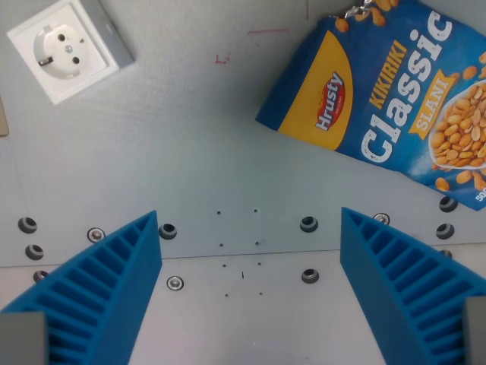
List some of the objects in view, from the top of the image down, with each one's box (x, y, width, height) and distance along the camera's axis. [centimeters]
blue peanut snack bag: [257, 0, 229, 211], 36.6 cm
white power socket: [8, 0, 126, 104], 35.4 cm

